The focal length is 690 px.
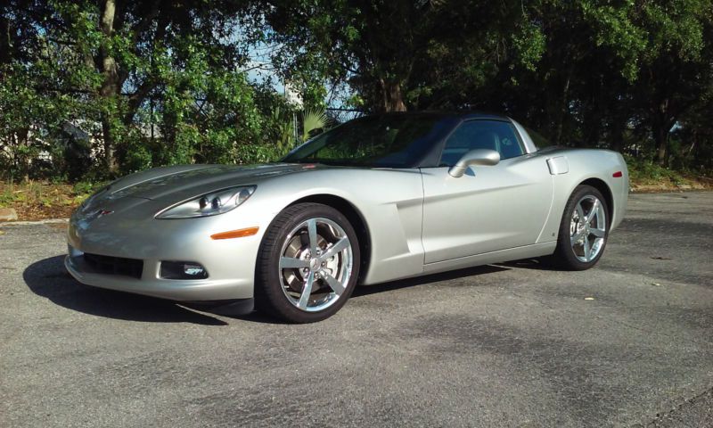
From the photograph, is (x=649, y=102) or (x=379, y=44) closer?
(x=379, y=44)

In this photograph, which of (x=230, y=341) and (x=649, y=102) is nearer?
(x=230, y=341)

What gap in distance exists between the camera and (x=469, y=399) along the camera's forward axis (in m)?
2.93

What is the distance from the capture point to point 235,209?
3.69 metres

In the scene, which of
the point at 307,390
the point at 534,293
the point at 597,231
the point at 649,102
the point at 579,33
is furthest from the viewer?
the point at 649,102

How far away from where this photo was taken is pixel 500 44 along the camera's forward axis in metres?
16.2

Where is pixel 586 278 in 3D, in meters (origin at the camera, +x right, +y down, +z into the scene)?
(1.85, 0.52, 5.50)

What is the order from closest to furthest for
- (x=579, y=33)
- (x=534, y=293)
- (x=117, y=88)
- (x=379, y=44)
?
(x=534, y=293), (x=117, y=88), (x=379, y=44), (x=579, y=33)

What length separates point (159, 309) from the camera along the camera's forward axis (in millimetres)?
4191

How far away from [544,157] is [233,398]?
3.48 metres

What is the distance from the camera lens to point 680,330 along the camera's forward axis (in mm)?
4043

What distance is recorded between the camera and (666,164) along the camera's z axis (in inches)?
954

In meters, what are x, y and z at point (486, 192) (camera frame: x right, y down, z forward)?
(0.92, -0.15, 4.87)

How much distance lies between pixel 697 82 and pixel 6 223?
2227 centimetres

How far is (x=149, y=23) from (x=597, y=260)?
8.66m

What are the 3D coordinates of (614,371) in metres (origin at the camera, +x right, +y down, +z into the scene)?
(1.24, 0.76, 3.31)

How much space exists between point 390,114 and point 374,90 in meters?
10.5

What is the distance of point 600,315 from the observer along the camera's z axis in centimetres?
434

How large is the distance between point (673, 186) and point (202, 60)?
14.2 meters

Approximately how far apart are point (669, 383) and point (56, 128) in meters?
9.15

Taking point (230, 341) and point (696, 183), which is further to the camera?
point (696, 183)

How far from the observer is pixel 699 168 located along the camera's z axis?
967 inches

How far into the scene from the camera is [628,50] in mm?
13938
